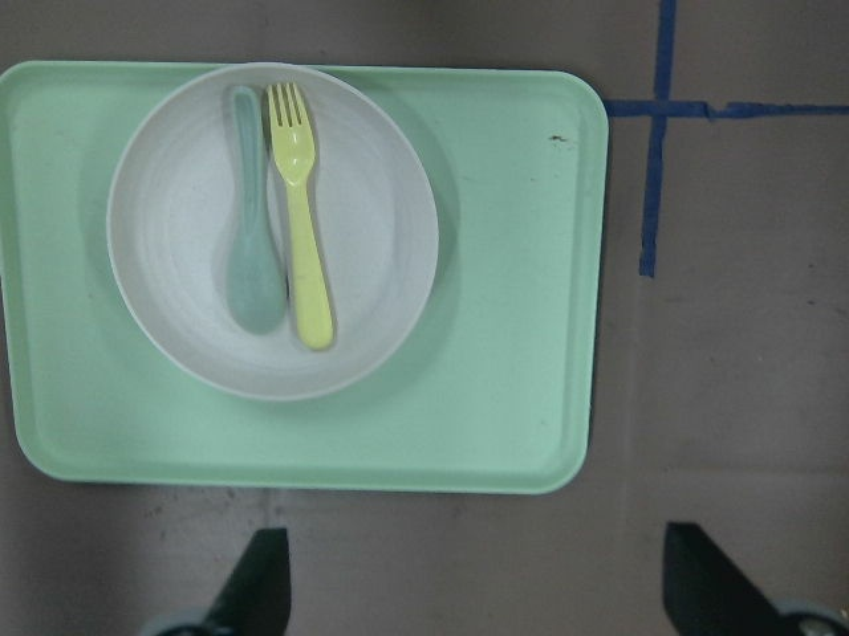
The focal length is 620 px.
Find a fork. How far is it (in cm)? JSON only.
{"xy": [293, 146], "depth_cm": 36.9}
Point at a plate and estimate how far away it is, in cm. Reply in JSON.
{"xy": [173, 215], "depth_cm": 38.1}
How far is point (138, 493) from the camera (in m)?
0.42
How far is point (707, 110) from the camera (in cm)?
37.8
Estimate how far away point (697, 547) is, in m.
0.13
